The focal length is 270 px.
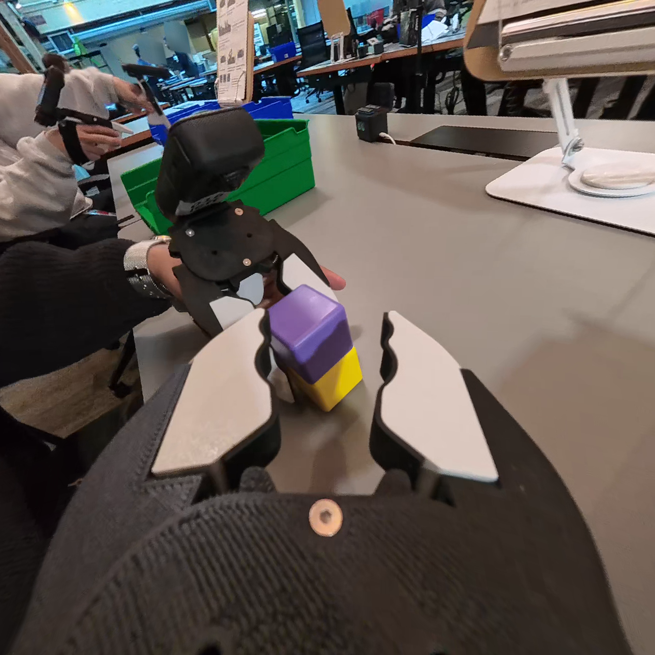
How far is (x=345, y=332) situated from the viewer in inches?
6.73

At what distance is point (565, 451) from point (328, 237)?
0.329 meters

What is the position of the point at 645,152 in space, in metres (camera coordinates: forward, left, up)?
(0.350, -0.405, 0.223)

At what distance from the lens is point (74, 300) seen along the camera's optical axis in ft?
0.831

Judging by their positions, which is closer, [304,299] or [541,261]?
[304,299]

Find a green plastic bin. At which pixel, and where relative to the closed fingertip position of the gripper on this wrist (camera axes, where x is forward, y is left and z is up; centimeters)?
(283,166), offset (31.0, 7.3, 26.0)

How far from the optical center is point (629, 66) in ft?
0.696

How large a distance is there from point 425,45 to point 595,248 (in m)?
2.050

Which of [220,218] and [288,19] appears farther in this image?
[288,19]

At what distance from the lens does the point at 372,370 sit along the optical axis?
0.227 m

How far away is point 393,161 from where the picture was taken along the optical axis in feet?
1.707

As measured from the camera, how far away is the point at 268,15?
4975 mm

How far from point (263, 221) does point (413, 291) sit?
0.516 ft

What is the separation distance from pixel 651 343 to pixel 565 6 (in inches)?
10.92

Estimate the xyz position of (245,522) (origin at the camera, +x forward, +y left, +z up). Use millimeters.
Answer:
(49, 15, -35)

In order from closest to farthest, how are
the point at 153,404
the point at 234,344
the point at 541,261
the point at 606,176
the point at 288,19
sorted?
the point at 153,404, the point at 234,344, the point at 541,261, the point at 606,176, the point at 288,19

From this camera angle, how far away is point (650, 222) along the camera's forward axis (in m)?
0.263

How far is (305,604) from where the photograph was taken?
0.134 ft

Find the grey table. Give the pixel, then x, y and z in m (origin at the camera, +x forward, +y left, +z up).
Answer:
[461, 283], at (0.270, -0.131, 0.043)
